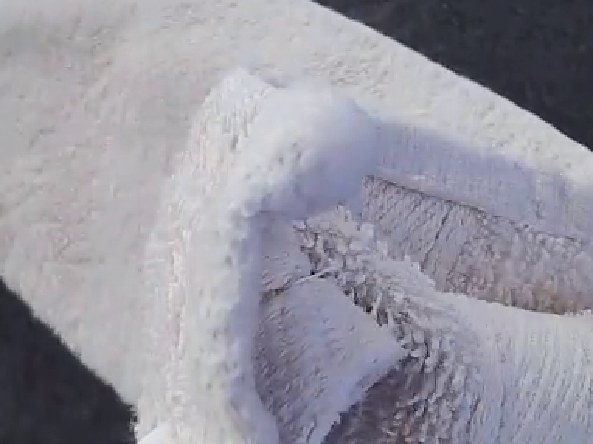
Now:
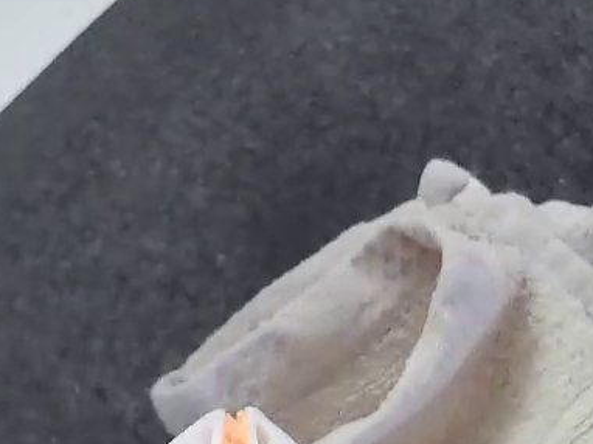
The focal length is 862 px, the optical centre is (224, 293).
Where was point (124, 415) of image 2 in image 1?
out of view
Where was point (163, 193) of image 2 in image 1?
out of view
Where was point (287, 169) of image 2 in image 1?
out of view
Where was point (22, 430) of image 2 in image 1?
out of view
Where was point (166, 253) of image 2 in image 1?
out of view
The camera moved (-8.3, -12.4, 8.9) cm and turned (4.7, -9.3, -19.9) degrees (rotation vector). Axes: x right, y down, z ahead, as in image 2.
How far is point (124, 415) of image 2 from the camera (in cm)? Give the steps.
In image 1: out of view, so can't triangulate
Depth ≈ 28.3 cm
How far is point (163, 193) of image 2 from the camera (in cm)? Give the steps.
In image 1: out of view, so can't triangulate
Depth ≈ 32.1 cm
